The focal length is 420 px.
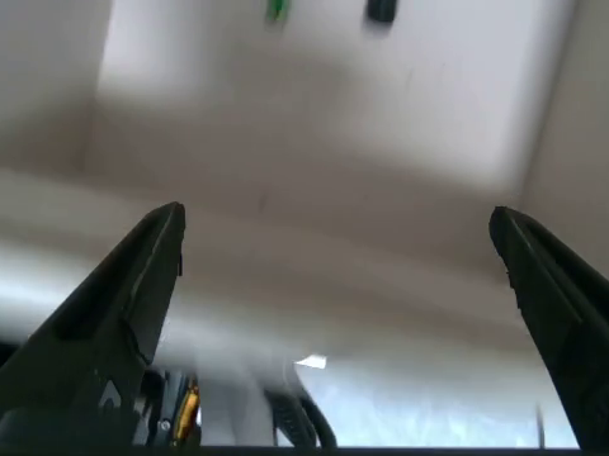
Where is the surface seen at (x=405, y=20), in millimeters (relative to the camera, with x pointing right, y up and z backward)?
(78, 161, -319)

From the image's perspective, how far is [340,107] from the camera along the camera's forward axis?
322mm

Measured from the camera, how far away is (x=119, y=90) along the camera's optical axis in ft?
0.971

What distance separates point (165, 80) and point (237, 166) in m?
0.080

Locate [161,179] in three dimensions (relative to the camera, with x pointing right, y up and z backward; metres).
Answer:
(-0.107, 0.037, -0.312)

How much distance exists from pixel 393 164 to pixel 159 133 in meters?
0.180

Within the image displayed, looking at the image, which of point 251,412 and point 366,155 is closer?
point 366,155

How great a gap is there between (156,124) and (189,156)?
0.032 metres

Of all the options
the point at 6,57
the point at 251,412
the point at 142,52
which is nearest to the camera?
the point at 6,57

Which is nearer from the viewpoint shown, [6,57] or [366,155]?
[6,57]

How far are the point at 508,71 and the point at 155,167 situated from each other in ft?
0.909

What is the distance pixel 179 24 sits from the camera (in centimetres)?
30.2

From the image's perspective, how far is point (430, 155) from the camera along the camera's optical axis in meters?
0.329

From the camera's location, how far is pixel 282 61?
12.40 inches

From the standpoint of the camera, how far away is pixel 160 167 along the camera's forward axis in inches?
12.19

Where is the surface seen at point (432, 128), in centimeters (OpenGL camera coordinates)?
(10.2, 7.9, -32.8)

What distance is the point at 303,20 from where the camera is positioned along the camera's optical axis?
313 mm

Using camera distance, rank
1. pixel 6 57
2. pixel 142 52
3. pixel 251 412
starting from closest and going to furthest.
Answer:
pixel 6 57 < pixel 142 52 < pixel 251 412

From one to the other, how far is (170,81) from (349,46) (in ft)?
0.450

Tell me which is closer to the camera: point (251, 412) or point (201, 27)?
point (201, 27)

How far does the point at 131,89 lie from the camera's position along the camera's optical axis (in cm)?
29.7

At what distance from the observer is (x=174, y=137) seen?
30.8cm

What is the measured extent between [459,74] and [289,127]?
139 millimetres
